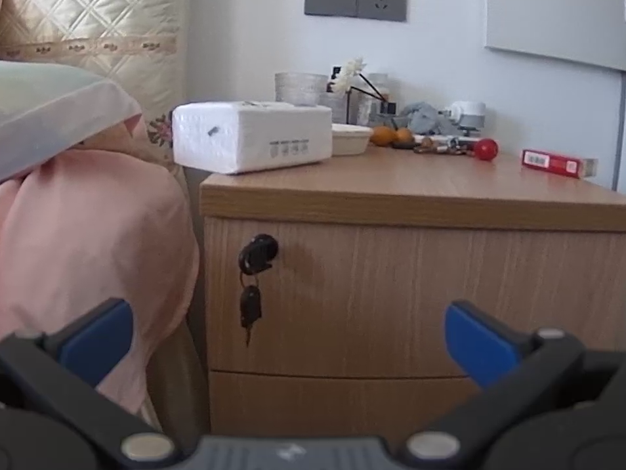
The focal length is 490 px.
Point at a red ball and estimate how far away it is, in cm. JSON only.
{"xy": [486, 149], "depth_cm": 58.8}
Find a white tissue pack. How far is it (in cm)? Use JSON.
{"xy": [251, 136], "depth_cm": 40.5}
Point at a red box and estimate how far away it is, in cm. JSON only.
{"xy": [558, 163], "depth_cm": 50.9}
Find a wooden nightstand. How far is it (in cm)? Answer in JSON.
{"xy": [420, 207], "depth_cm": 36.3}
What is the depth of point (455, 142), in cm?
64.4
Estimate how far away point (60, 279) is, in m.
0.299
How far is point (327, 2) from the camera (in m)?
0.766
